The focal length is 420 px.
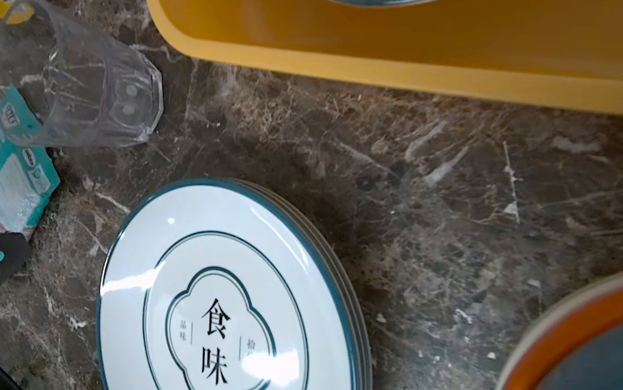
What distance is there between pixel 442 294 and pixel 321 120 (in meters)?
0.11

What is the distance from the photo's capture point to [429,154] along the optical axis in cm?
22.5

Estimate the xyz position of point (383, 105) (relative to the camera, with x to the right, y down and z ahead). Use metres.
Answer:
(0.035, -0.042, 0.235)

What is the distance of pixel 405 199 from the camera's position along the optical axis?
0.23 meters

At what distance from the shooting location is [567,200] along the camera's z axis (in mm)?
201

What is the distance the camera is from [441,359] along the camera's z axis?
218 mm

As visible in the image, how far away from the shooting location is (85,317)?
1.125 feet

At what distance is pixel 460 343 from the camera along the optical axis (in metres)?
0.21

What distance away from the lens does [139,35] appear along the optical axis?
1.046 ft

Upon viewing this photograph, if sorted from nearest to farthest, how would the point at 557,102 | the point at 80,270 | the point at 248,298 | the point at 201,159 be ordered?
the point at 557,102 → the point at 248,298 → the point at 201,159 → the point at 80,270

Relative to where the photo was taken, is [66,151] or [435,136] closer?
[435,136]

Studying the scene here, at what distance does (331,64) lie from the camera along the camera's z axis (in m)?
0.17

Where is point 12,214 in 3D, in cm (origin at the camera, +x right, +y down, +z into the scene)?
(-28.8, 1.6, 36.0)

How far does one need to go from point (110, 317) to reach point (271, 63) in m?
0.21

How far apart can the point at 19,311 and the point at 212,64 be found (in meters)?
0.33

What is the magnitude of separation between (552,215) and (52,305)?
0.40 meters

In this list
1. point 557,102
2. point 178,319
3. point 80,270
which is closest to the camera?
point 557,102

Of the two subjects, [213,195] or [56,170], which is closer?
[213,195]

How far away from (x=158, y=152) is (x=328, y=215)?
0.14 metres

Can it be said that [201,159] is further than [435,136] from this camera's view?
Yes

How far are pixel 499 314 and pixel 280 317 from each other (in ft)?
0.35

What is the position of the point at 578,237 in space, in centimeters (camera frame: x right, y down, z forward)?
(10.8, 1.8, 19.9)

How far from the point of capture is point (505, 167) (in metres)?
0.21
